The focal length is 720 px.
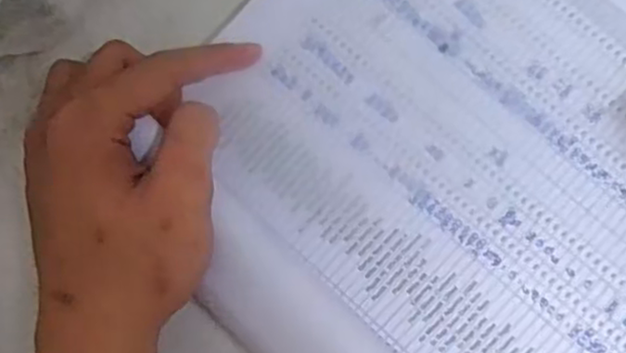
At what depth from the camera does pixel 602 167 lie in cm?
30.6

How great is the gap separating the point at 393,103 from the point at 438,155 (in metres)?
0.028

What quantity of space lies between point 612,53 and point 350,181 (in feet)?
0.392

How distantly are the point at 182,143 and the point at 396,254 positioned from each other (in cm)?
9.9

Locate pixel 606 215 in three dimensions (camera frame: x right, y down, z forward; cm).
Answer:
(11.5, 1.6, 30.2)

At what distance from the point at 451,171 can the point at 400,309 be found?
6.0cm

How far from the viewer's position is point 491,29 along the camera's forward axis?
312 millimetres

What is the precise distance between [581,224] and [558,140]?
1.37 inches

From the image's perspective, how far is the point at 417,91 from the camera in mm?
305

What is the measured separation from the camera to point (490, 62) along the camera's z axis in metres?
0.310

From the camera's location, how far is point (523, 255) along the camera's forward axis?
0.969 ft

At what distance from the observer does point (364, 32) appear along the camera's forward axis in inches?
12.11

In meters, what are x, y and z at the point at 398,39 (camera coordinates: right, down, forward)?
(0.034, -0.057, 0.308)

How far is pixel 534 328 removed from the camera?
0.291 m

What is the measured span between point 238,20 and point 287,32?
22mm

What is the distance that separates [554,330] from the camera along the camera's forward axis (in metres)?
0.291

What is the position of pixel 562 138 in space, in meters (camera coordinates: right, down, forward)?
(0.099, -0.015, 0.307)

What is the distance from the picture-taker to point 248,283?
28.2 centimetres
